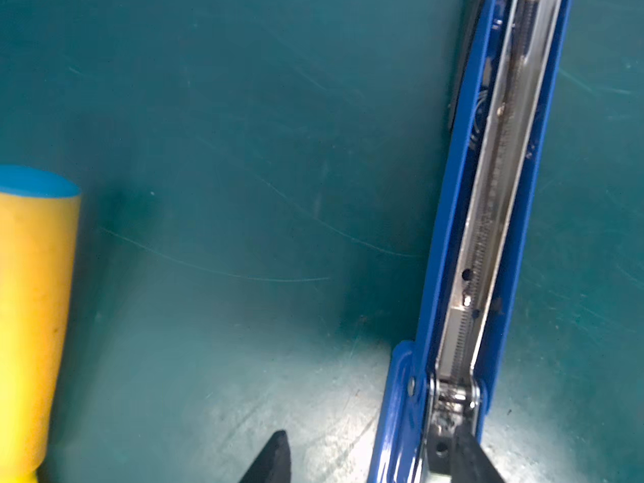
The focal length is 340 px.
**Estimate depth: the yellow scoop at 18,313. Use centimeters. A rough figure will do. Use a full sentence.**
The yellow scoop at 18,313 lies at roughly 12 cm from the camera.

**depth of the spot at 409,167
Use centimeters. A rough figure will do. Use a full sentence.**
The spot at 409,167 sits 12 cm from the camera.

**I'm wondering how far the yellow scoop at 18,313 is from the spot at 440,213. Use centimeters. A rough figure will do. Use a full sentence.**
The real-world distance between the spot at 440,213 and the yellow scoop at 18,313 is approximately 13 cm.

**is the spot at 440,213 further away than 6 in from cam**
no

